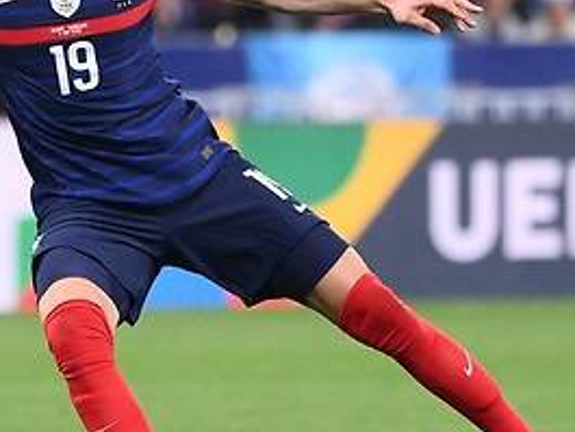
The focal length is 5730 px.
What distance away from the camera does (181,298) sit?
40.1m

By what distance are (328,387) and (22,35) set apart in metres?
12.6

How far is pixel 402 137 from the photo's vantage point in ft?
129

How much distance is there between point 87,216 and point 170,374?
13.8 meters

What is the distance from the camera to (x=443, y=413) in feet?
88.7

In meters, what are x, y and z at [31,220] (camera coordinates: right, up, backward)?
(-1.67, -0.03, -37.47)

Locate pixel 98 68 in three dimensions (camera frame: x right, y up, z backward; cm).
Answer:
(-57, 44, -1718)

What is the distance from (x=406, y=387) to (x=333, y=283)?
12.3 metres

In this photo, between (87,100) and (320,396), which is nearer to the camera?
(87,100)

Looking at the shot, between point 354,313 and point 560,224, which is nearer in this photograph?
point 354,313

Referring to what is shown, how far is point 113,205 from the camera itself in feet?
56.5

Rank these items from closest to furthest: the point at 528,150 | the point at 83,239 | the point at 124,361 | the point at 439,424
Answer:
the point at 83,239 → the point at 439,424 → the point at 124,361 → the point at 528,150

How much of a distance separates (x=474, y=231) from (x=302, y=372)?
822cm

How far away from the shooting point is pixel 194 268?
17516mm

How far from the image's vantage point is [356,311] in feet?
57.0

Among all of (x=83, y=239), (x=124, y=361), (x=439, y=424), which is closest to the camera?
(x=83, y=239)

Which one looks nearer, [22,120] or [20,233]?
[22,120]

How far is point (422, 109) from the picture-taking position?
4398 centimetres

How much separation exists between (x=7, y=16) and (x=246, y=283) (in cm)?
113

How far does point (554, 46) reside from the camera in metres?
44.9

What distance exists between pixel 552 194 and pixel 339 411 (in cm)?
1238

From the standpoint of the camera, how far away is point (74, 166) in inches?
682

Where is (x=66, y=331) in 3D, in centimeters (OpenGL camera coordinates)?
(-64, -33, -1665)
